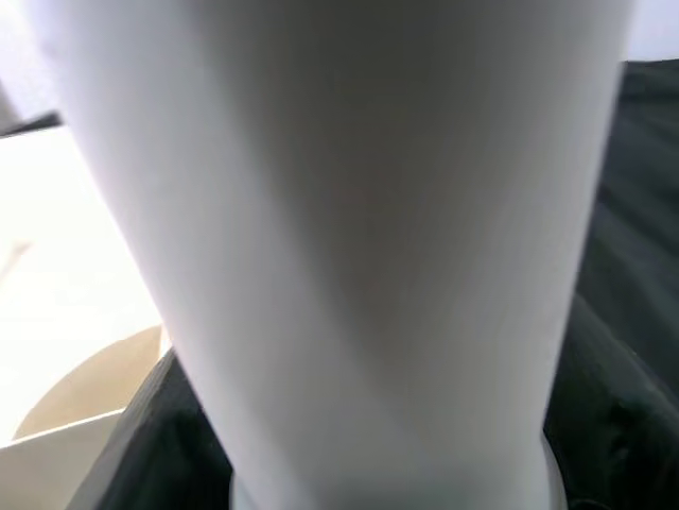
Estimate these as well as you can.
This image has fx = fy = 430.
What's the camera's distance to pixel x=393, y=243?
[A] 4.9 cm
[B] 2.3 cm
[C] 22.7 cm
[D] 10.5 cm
A
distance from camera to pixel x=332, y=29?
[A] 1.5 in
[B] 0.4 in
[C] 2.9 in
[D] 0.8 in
A
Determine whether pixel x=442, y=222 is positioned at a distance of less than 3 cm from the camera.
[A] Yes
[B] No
B
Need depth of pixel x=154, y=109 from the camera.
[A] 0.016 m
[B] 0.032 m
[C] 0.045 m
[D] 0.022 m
C
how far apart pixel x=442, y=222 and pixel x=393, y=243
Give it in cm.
0.6 cm
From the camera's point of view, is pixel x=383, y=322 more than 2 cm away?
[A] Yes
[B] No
A
